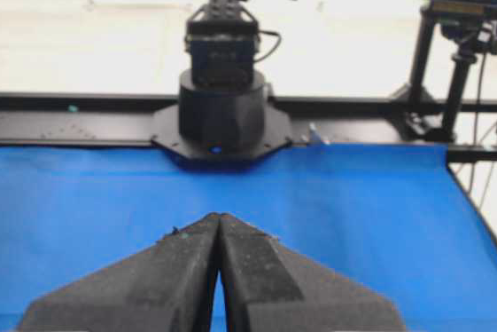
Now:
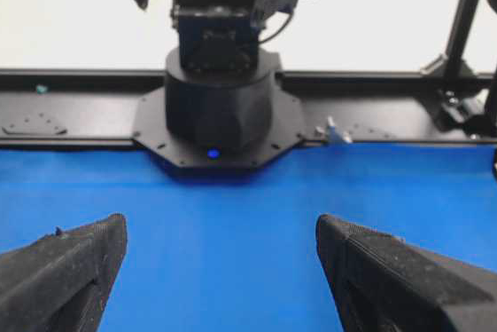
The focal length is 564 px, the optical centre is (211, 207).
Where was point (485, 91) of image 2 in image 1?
[443, 113]
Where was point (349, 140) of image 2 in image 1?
[328, 143]
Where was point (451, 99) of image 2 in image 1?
[415, 119]
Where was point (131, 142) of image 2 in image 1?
[150, 143]
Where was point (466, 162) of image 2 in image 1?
[423, 160]
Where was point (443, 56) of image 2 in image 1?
[407, 84]
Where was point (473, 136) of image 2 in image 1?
[431, 143]
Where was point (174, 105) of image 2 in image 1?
[186, 111]
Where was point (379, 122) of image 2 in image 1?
[354, 134]
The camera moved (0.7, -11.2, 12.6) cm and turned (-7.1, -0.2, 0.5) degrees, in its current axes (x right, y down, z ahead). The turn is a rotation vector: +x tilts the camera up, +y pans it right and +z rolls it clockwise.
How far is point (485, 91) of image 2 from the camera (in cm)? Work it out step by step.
In image 1: (443, 113)
Lens distortion: small
Without the rotation = (443, 113) rotated by (7.1, 0.2, -0.5) degrees = (451, 37)
Disparity in y = 37 - 91 = -54 px
Pixels from centre = 37 - 207 = -170 px
Depth = (focal length · move down - pixels from centre · move ahead) / disparity = (564 · (-11.2) - (-170) · 12.6) / (-54) = (-6316.8 - (-2142)) / (-54) = -4174.8 / (-54) = 77.3 cm
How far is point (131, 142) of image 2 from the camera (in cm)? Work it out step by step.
In image 1: (150, 143)
Lens distortion: small
Without the rotation = (150, 143) rotated by (7.1, 0.2, -0.5) degrees = (150, 71)
Disparity in y = 71 - 142 = -71 px
Pixels from centre = 71 - 207 = -136 px
Depth = (focal length · move down - pixels from centre · move ahead) / disparity = (564 · (-11.2) - (-136) · 12.6) / (-71) = (-6316.8 - (-1713.6)) / (-71) = -4603.2 / (-71) = 64.8 cm
